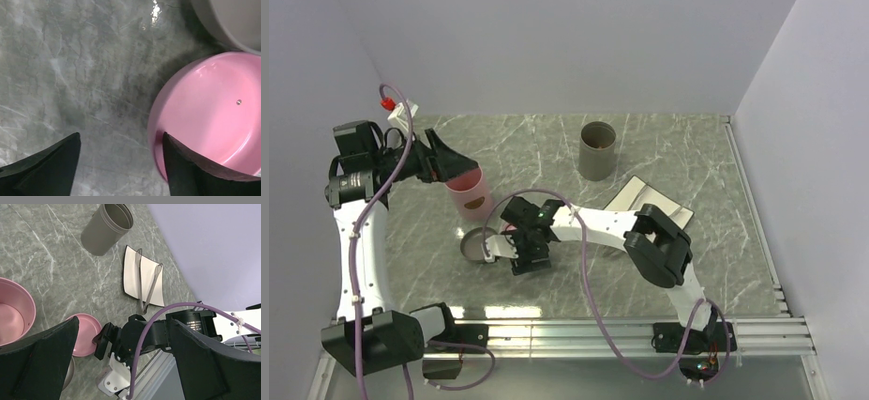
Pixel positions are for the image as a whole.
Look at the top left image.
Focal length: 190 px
Along the gripper's pointing direction, how far is the fingertip plane from the grey bowl at (243,24)?
51 millimeters
Gripper aimed at the shallow pink dish at (219,110), within 50 millimeters? Write 1 for yes and 0 for no.
0
How far apart sideways are the gripper tips and the grey bowl at (243,24), and in what direction?
right: 87 millimeters
Work out how far the shallow pink dish at (219,110) is from the camera's viewpoint.
154 millimeters
